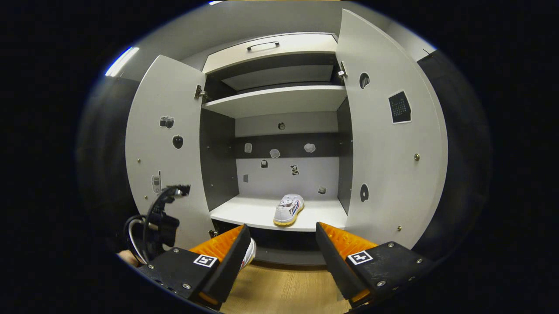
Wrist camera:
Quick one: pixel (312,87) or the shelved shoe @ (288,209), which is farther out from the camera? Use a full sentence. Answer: Of the shelved shoe @ (288,209) and pixel (312,87), the more remote from the camera is the shelved shoe @ (288,209).
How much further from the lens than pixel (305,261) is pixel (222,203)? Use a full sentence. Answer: The front-to-back separation from pixel (305,261) back to pixel (222,203) is 15.2 centimetres.
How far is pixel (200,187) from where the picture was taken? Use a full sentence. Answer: Seen from the camera, pixel (200,187) lies at a depth of 40.9 centimetres.
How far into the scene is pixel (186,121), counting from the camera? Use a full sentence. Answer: Relative to the camera, pixel (186,121) sits at a depth of 34.3 centimetres.
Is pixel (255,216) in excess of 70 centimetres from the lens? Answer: no
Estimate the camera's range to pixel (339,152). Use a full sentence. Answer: From the lens, pixel (339,152) is about 55.7 centimetres away.
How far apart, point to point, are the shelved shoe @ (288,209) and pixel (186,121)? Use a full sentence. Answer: The direct distance between the shelved shoe @ (288,209) and pixel (186,121) works out to 44.8 centimetres.
